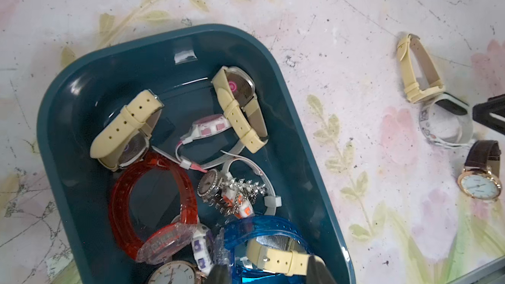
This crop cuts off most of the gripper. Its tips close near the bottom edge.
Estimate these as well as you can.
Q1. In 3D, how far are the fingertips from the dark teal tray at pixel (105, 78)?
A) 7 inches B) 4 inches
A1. A

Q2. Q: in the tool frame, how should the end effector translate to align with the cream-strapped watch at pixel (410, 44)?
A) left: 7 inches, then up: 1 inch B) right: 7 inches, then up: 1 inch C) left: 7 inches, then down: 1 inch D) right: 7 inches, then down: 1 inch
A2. B

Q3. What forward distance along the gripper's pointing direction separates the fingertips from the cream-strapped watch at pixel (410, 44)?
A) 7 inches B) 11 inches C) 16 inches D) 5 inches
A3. B

